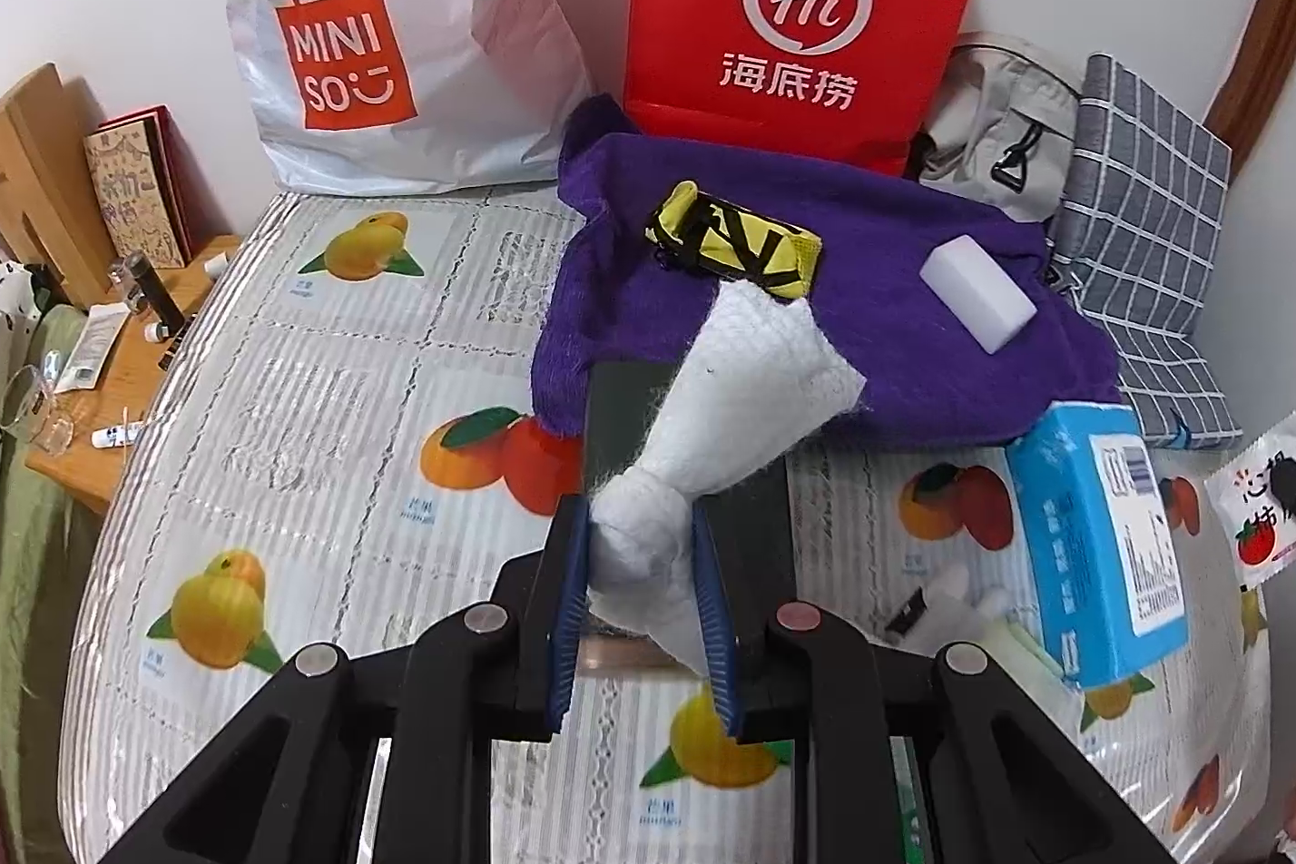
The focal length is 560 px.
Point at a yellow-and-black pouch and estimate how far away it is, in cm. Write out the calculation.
Position in the image: (700, 232)
Edge pixels: (654, 212), (812, 278)
Size in the image = sqrt((812 - 654)^2 + (278 - 212)^2) = 171 px
True size: about 10.4 cm
Depth = focal length * true size / size in the image = 560 * 10.4 / 171 = 34.1 cm
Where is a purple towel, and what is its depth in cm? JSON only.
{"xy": [907, 220], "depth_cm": 39.1}
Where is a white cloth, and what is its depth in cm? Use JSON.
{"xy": [760, 380], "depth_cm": 11.7}
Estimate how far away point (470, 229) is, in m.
0.349
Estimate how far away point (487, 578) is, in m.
0.229
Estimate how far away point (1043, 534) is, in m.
0.243
